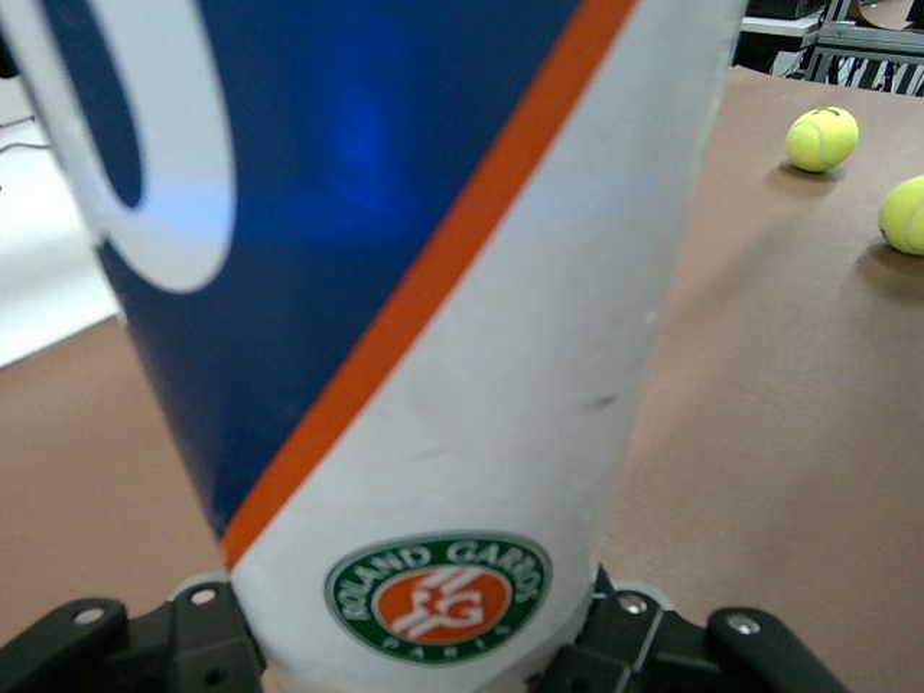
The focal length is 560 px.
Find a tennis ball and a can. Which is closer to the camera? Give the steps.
Tennis ball: at (823, 136), depth ≈ 58.4 cm
Can: at (386, 223), depth ≈ 5.9 cm
Depths: 5.9 < 58.4
Closer: can
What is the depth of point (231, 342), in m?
0.067
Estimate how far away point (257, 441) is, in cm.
7.3
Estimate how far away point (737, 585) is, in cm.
25.5
